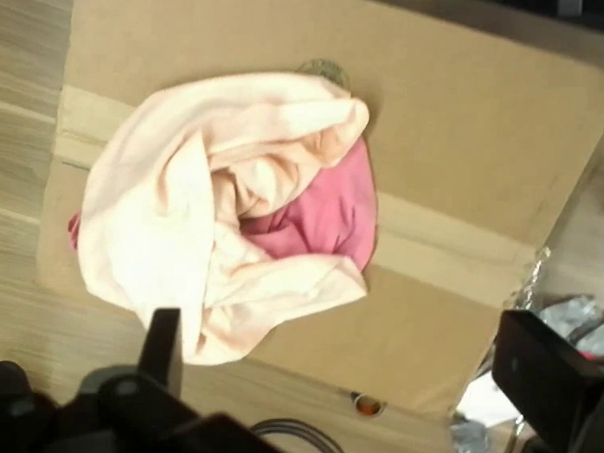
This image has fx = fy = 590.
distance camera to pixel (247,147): 48.6 centimeters.
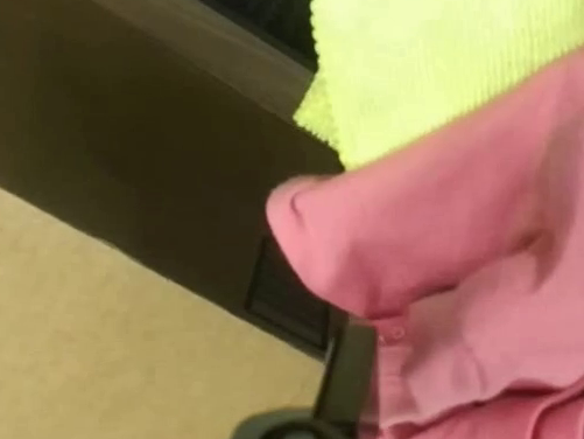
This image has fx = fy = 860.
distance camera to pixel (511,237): 19.4 centimeters.
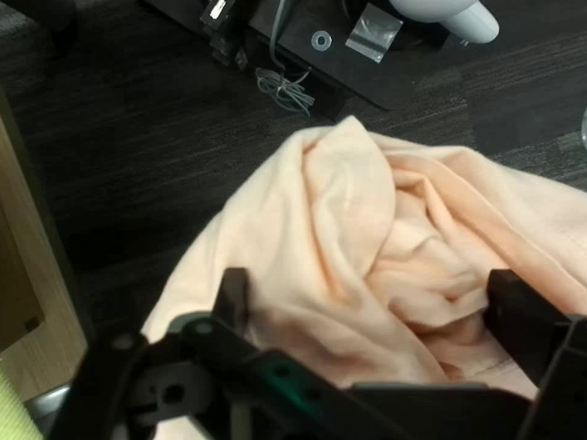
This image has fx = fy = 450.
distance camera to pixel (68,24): 113.2 centimeters.
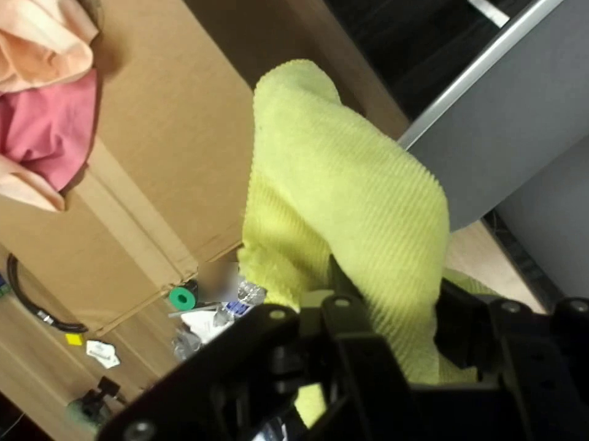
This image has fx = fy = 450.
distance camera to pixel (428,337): 13.4 centimeters.
